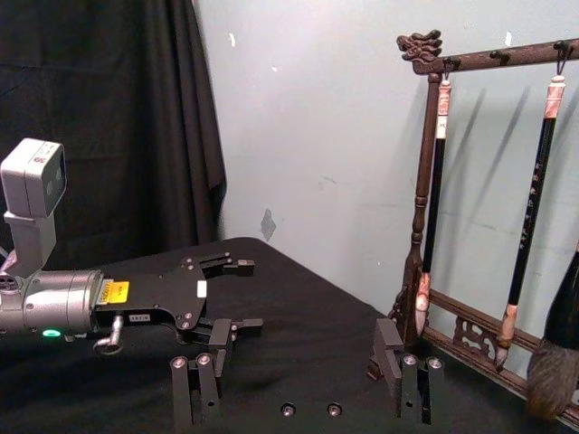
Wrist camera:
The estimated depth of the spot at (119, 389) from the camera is 0.387 m.
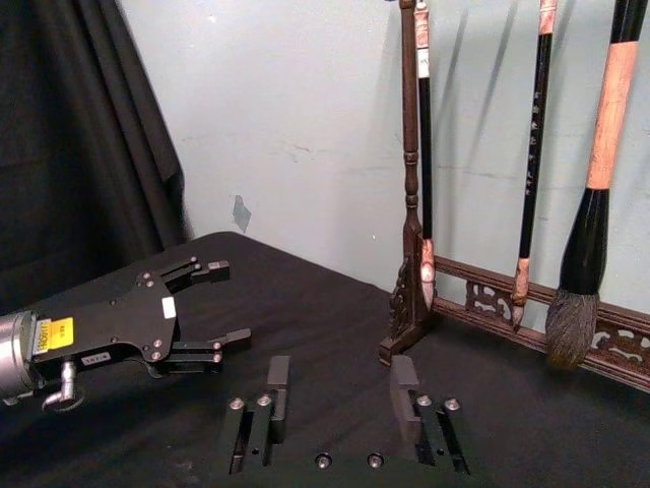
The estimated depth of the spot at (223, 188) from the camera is 0.779 m.
